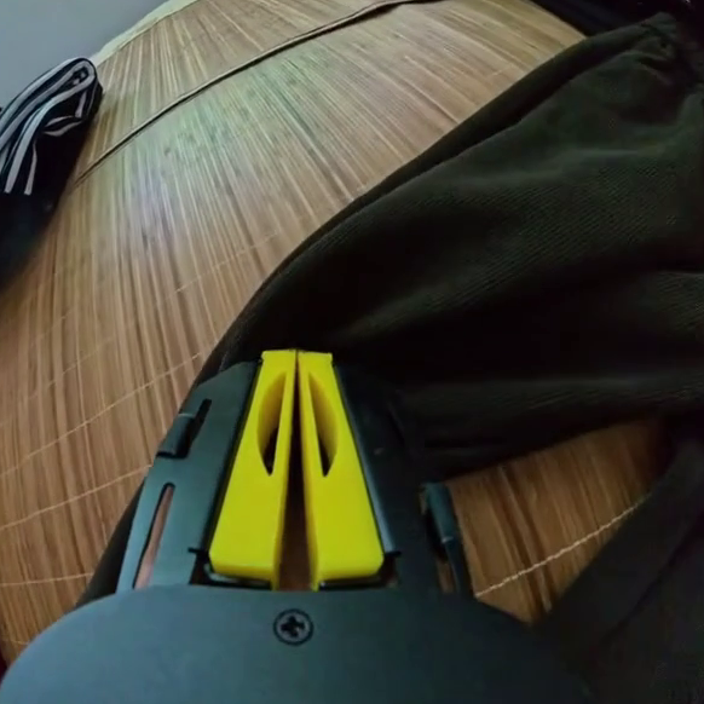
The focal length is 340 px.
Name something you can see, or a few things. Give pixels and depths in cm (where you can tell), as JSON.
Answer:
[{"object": "black corduroy pants", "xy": [604, 253]}, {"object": "bamboo-matted wooden counter", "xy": [191, 180], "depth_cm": 27.4}]

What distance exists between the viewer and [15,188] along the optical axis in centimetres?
26.4

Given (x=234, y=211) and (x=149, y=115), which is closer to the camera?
(x=234, y=211)

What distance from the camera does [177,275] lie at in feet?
0.798

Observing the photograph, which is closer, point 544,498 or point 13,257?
point 544,498

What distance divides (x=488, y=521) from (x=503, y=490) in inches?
0.68

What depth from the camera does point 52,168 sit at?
324 mm

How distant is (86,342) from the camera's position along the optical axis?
249 mm

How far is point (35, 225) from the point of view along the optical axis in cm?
31.8

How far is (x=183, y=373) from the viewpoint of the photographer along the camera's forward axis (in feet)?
0.710

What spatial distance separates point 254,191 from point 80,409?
239 millimetres

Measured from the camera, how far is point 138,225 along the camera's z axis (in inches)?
10.84

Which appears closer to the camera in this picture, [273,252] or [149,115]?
[273,252]

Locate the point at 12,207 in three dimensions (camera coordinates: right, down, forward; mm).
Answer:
(-419, -194, 269)

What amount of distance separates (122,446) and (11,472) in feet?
0.673

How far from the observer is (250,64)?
32.5 cm

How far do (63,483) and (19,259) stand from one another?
0.368 metres

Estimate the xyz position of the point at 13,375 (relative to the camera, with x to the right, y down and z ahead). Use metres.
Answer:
(-0.390, 0.025, 0.270)
